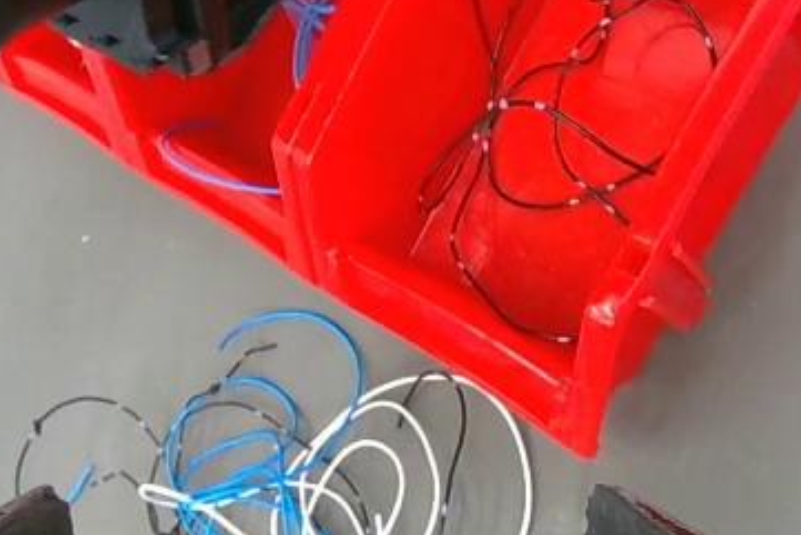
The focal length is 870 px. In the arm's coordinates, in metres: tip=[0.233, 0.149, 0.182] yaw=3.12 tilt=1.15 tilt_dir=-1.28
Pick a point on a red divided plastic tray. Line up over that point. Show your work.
Red divided plastic tray: at (351, 143)
Going straight down, the gripper lands at: (618, 523)
Error right in the picture ≈ -0.059 m
Error up in the picture ≈ 0.121 m
Picture right, in the arm's axes = (cos(yaw), sin(yaw)) = (cos(3.12), sin(3.12)) = (-1.000, 0.022)
Picture up, in the arm's axes = (-sin(yaw), cos(yaw)) = (-0.022, -1.000)
Move = error right × picture right + error up × picture up = -0.059 × (-1.000, 0.022) + 0.121 × (-0.022, -1.000) = (0.056, -0.122) m
New position = tip + move = (0.233, 0.149) + (0.056, -0.122) = (0.289, 0.027) m
Length of the move = √(0.056² + (-0.122)²) = 0.134 m
Lined up before moving (within 0.02 m)? 0.134 ≥ 0.02, so no
